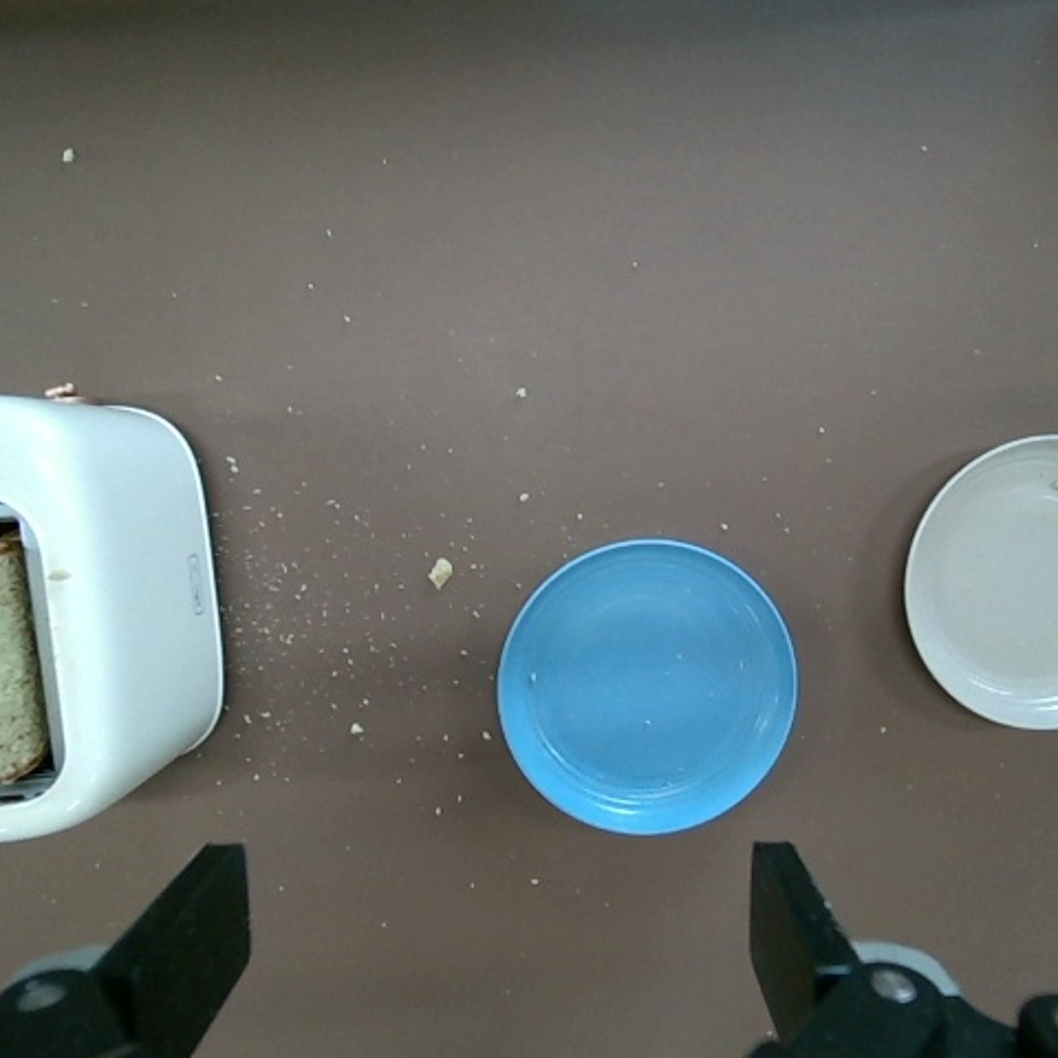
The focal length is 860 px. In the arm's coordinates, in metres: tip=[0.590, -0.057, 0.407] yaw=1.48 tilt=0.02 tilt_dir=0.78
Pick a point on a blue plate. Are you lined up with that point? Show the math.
Blue plate: at (649, 673)
Where the gripper would land: (533, 569)
Gap right in the picture: about 0.077 m
Gap up in the picture: about -0.071 m
Picture right, in the arm's axes = (cos(yaw), sin(yaw)) = (cos(1.48), sin(1.48)) = (0.091, 0.996)
Picture up, in the arm's axes = (-sin(yaw), cos(yaw)) = (-0.996, 0.091)
Move = gap right * picture right + gap up * picture up = 0.077 * (0.091, 0.996) + (-0.071) * (-0.996, 0.091) = (0.078, 0.070) m
Goal = tip + move = (0.590, -0.057) + (0.078, 0.070) = (0.668, 0.013) m
Distance to move = sqrt(0.078^2 + 0.070^2) = 0.105 m
Lined up (within 0.02 m)? 0.105 >= 0.02, so no
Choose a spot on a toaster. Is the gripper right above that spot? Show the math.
Toaster: at (95, 483)
Where the gripper would land: (533, 569)
Gap right in the picture: about -0.216 m
Gap up in the picture: about 0.067 m
Picture right, in the arm's axes = (cos(yaw), sin(yaw)) = (cos(1.48), sin(1.48)) = (0.091, 0.996)
Picture up, in the arm's axes = (-sin(yaw), cos(yaw)) = (-0.996, 0.091)
Move = gap right * picture right + gap up * picture up = -0.216 * (0.091, 0.996) + 0.067 * (-0.996, 0.091) = (-0.086, -0.209) m
Goal = tip + move = (0.590, -0.057) + (-0.086, -0.209) = (0.504, -0.266) m
Distance to move = sqrt((-0.086)^2 + (-0.209)^2) = 0.226 m
Lined up (within 0.02 m)? 0.226 >= 0.02, so no
